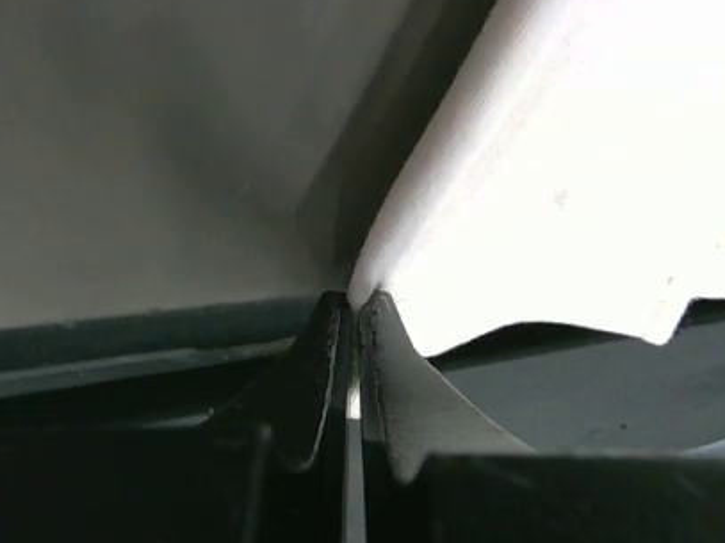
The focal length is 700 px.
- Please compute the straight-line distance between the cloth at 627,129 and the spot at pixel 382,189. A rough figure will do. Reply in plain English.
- approx 58 millimetres
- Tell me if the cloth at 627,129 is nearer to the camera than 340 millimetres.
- Yep
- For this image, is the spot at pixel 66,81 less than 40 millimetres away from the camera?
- Nope
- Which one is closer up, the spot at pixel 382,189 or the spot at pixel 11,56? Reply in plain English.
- The spot at pixel 11,56 is closer to the camera.
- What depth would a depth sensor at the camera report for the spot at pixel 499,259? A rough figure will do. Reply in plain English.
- It's about 169 millimetres away.
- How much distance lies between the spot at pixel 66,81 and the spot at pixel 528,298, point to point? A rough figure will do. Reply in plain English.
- About 131 millimetres.
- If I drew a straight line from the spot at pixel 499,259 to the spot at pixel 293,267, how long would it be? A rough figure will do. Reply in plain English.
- The distance is about 52 millimetres.
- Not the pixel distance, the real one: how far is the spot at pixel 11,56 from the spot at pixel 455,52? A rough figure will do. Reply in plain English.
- Best guess: 71 millimetres.
